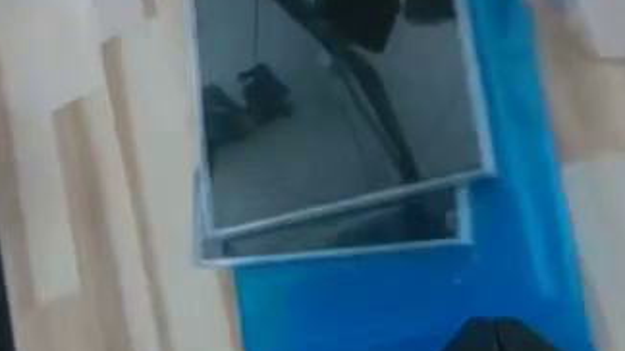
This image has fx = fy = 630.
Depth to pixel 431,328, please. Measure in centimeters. about 24.7 cm
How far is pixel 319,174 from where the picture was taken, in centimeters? about 26.0 cm
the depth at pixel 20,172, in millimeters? about 417 mm
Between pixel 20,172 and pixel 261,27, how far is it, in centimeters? about 20.8 cm
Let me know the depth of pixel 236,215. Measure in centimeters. about 27.5 cm
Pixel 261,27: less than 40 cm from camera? yes
